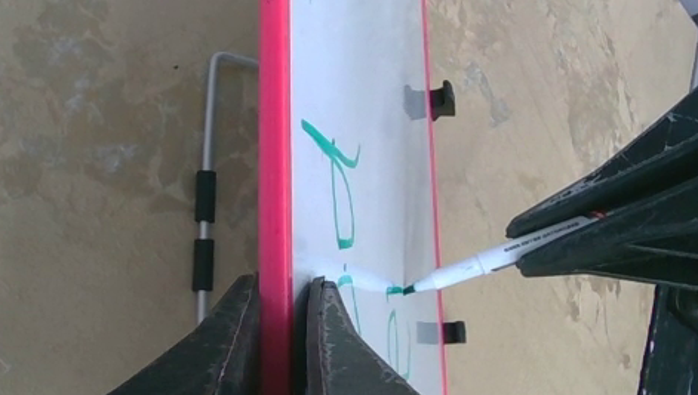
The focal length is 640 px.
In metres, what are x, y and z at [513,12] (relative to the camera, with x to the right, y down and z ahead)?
(0.137, -0.155, 0.537)

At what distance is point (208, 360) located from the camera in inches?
3.67

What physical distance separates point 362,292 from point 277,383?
79 millimetres

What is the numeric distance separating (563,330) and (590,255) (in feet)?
0.92

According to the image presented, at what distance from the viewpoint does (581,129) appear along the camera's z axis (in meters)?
0.57

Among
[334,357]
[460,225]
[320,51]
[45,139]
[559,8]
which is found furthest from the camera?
[559,8]

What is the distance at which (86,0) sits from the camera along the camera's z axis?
307 millimetres

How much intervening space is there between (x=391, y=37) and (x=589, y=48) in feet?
1.24

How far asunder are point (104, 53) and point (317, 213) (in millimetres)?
206

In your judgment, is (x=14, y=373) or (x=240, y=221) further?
(x=240, y=221)

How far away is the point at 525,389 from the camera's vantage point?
0.46m

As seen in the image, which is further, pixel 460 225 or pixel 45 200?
pixel 460 225

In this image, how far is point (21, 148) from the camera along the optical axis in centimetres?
27.7

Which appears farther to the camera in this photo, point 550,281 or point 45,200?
point 550,281

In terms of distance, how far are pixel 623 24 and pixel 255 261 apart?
50.1 centimetres

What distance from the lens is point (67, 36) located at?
29.8 cm

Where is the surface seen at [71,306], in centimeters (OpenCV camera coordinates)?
(-12.4, 4.9, 27.9)

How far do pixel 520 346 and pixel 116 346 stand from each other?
29.5 centimetres

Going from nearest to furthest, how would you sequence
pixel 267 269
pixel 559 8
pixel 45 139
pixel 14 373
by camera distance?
pixel 267 269, pixel 14 373, pixel 45 139, pixel 559 8

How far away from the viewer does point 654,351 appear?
570 millimetres

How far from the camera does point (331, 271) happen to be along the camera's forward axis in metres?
0.16

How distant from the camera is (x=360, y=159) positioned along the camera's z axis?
0.21 meters

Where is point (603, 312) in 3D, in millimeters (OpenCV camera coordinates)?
(212, 97, 541)
